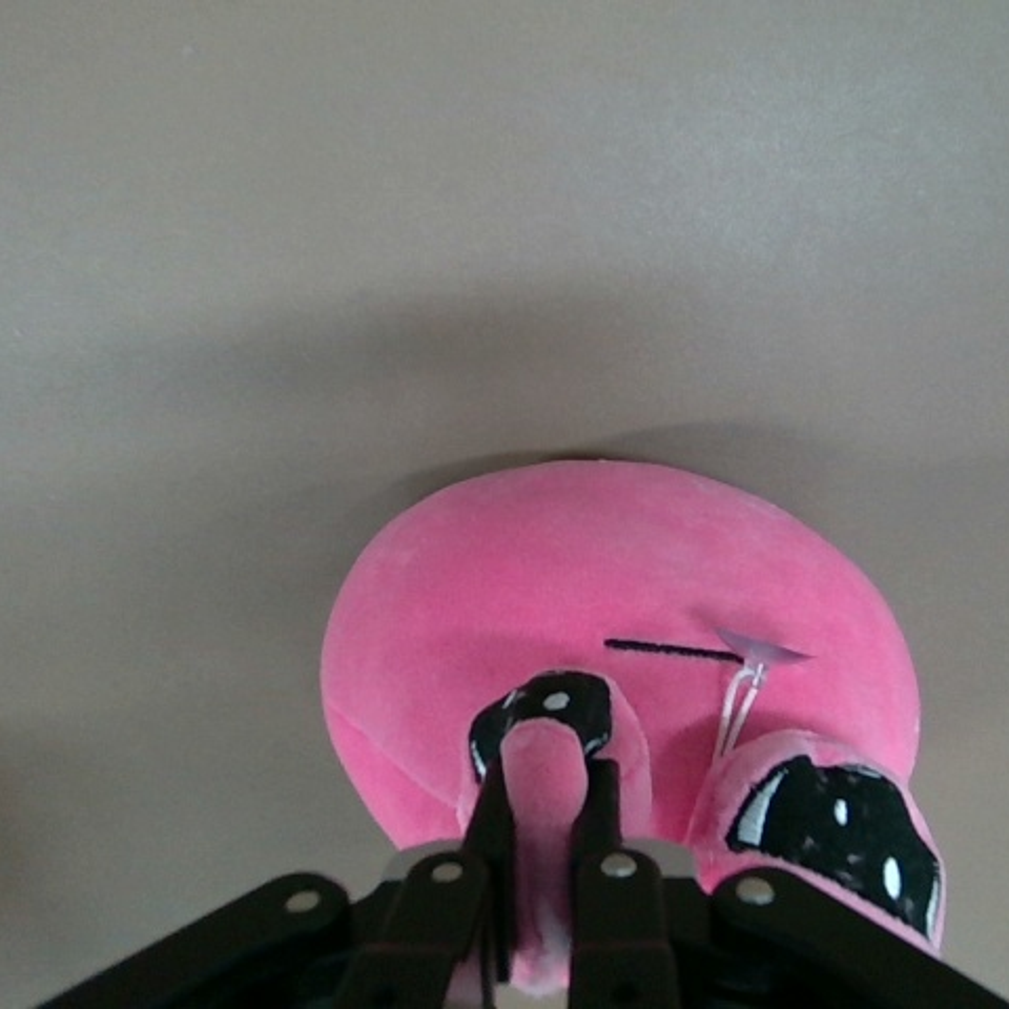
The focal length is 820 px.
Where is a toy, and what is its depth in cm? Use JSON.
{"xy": [551, 614], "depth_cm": 20.6}
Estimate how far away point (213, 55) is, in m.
0.263
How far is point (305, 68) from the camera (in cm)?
26.4
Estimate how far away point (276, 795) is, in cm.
34.8
